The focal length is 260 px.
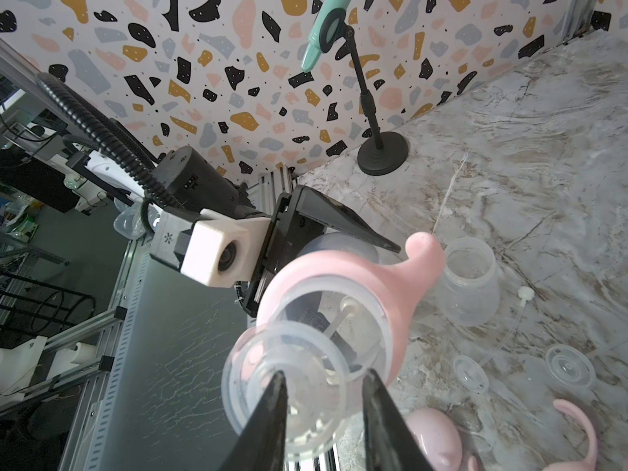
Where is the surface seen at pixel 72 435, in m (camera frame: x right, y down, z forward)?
(-0.516, 0.399, 0.590)

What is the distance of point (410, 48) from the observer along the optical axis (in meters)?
0.562

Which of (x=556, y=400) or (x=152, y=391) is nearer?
(x=556, y=400)

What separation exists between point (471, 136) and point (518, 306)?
12.90 inches

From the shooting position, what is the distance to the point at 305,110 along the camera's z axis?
63.6 cm

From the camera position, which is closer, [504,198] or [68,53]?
[504,198]

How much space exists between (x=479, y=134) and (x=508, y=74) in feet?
0.575

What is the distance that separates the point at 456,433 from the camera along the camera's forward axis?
30.4cm

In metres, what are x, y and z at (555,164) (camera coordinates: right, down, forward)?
(0.406, -0.111, 0.422)

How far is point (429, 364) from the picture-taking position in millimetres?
368

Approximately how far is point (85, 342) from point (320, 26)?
0.892 metres

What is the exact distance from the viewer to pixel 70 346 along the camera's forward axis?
733 millimetres

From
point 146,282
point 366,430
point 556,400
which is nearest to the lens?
point 366,430

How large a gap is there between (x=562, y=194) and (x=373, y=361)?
1.594 feet

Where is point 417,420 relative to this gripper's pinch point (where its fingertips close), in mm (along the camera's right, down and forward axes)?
(122, 161, 221)

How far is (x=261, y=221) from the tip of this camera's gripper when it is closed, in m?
0.115

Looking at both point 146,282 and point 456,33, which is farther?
point 146,282

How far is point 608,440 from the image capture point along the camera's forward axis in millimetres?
264

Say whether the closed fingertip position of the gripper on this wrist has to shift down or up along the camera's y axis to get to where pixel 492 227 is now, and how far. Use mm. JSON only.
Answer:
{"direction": "up", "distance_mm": 62}

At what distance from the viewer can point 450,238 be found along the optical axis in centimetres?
43.9

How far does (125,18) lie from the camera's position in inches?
18.62

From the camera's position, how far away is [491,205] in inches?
17.18

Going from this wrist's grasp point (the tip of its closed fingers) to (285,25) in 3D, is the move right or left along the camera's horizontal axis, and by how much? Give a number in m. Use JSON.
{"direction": "left", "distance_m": 0.058}

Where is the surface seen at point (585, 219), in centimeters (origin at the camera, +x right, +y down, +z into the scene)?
(39.9, -2.2, 36.6)

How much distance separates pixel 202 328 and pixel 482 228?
22.58 inches

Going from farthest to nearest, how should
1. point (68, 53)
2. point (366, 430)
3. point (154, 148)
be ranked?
point (154, 148) → point (68, 53) → point (366, 430)

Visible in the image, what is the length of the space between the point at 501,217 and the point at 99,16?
2.456 ft
